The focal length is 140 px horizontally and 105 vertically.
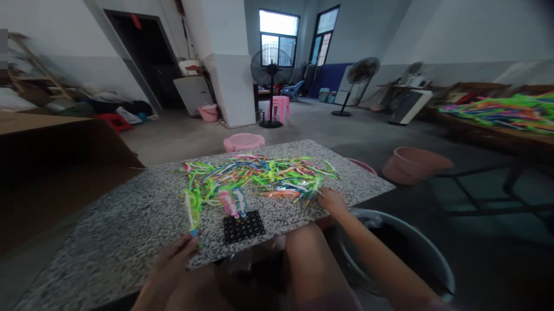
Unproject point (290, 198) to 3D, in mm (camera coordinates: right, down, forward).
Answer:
(75, 205, 521)

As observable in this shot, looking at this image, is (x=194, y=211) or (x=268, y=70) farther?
(x=268, y=70)

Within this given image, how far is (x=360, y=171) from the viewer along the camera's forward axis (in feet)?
2.242

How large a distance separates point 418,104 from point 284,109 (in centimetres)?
222.8

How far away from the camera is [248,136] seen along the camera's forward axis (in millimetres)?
1174

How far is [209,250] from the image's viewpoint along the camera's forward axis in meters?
0.369

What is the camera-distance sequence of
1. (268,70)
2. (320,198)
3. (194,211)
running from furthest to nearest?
(268,70)
(320,198)
(194,211)

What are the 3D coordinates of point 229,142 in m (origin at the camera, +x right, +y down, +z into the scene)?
(-0.323, -0.154, 1.087)

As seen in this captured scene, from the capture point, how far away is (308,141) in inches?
38.81

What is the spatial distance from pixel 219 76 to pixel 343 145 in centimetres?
212.9

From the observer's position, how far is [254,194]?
0.539 meters

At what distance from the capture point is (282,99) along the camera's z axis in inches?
97.55

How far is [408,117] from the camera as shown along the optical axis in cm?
258.9

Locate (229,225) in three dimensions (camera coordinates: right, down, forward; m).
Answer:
(-0.129, 0.282, 0.430)

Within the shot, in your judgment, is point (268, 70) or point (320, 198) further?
point (268, 70)

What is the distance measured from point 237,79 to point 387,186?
221.6 centimetres

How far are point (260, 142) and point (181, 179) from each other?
0.662 metres

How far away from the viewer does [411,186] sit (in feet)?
4.022

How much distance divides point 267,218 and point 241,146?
739mm

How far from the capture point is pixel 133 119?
7.609ft

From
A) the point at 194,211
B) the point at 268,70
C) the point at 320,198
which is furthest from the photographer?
the point at 268,70

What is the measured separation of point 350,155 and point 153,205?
190.4 centimetres
